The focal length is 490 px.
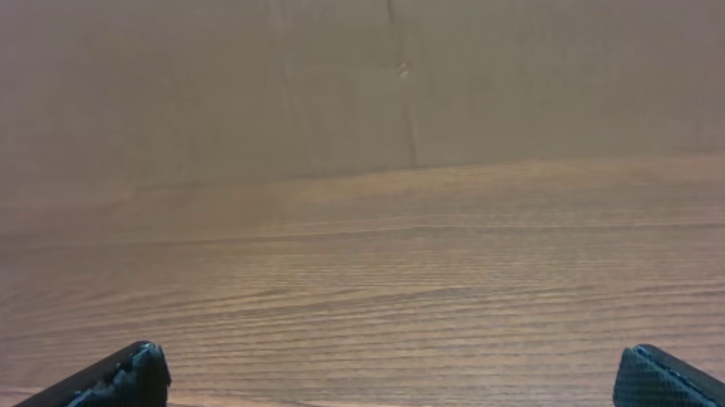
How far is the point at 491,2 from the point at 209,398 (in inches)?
18.53

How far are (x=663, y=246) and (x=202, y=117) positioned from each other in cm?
57.2

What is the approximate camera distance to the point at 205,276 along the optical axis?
0.495 metres

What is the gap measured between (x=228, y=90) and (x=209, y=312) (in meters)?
0.322

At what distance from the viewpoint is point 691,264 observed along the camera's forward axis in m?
0.374

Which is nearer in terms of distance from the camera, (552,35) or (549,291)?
(549,291)

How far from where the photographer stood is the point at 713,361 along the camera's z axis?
0.955 ft

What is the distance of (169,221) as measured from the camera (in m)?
0.632

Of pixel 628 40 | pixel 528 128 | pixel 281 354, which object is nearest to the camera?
pixel 281 354

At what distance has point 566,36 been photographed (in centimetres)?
52.0

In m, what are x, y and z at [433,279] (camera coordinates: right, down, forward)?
(0.063, 0.066, 0.422)

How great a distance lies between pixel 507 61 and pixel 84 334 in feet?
1.679

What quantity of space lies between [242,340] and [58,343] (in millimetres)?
176

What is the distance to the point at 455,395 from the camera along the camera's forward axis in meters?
0.309

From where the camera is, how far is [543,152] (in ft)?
1.943

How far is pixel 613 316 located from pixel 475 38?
0.343 m

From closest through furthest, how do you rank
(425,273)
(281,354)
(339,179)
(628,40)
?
(281,354) → (425,273) → (628,40) → (339,179)

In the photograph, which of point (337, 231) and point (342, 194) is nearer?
point (337, 231)

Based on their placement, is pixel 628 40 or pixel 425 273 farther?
pixel 628 40

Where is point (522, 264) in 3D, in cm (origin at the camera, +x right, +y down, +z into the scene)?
(14.0, 5.3, 41.6)

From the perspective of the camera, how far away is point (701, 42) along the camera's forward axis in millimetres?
491

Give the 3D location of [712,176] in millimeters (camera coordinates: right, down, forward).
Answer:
(369, -28, 485)

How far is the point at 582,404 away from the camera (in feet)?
0.935
